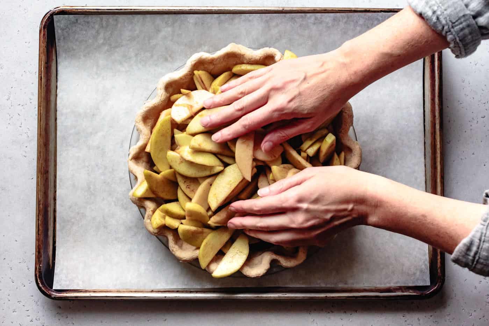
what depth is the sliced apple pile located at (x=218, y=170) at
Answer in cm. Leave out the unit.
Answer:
69.2
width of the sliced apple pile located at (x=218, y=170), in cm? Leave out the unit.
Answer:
23.2
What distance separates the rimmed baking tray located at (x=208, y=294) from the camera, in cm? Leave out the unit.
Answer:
76.1
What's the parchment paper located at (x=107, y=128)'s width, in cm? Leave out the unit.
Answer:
42.8
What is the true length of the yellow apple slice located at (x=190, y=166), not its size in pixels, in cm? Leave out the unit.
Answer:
5.8
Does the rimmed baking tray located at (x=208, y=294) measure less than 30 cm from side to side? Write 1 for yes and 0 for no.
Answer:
0
